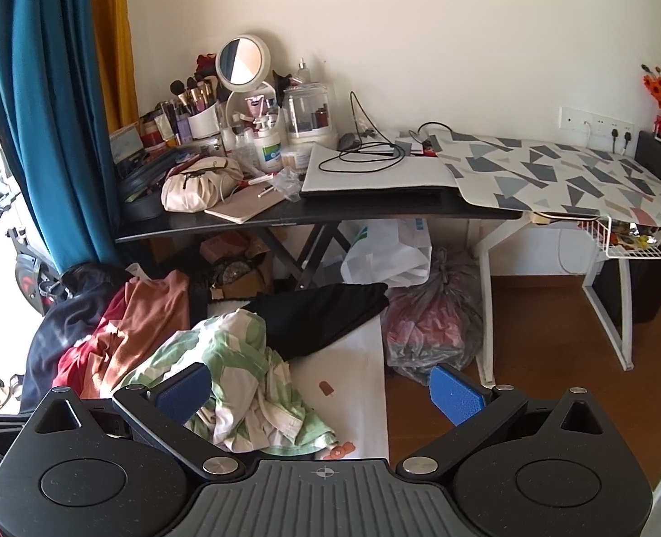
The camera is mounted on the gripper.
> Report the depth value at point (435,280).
48.9 in.
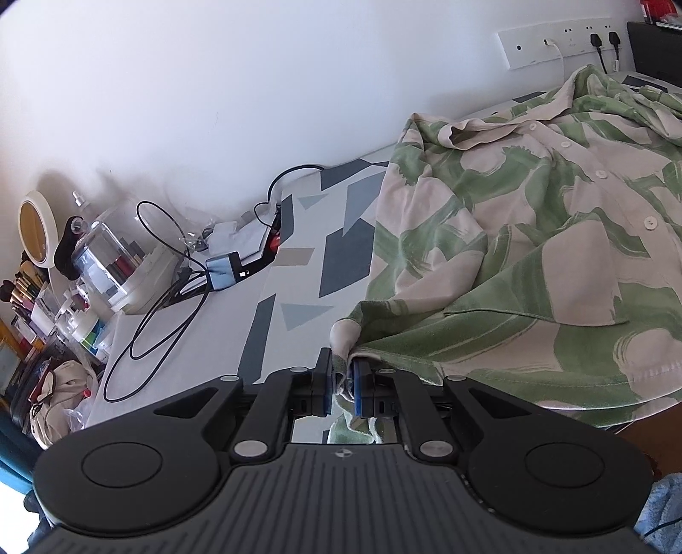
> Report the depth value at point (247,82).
21.4 in.
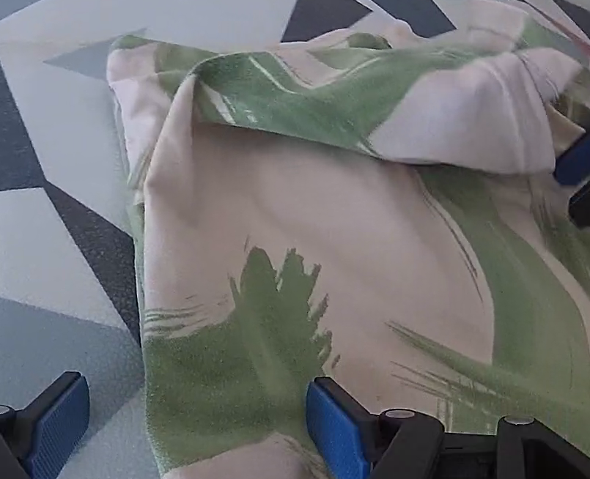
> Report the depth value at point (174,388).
5.9 in.
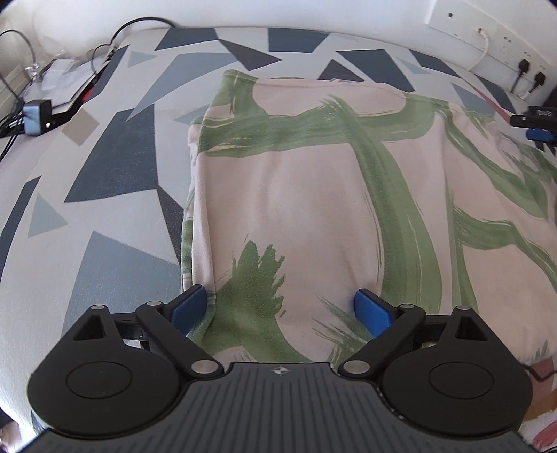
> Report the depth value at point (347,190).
7.0 in.
